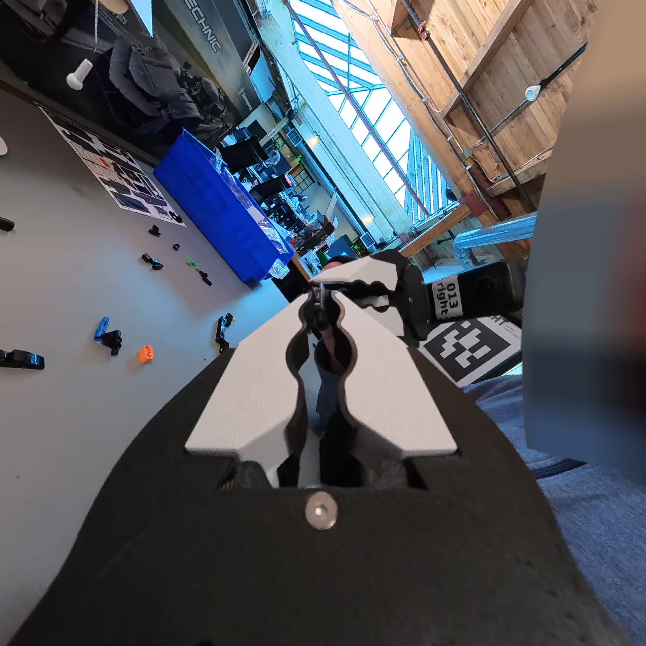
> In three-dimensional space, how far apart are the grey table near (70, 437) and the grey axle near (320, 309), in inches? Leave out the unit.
6.6
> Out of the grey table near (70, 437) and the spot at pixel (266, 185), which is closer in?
grey table near (70, 437)
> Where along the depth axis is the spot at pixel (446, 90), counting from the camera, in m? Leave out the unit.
3.625
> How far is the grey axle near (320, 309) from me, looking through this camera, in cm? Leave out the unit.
13.3
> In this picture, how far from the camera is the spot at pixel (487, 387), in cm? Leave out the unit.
37.7
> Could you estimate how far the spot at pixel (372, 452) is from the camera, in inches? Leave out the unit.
2.7
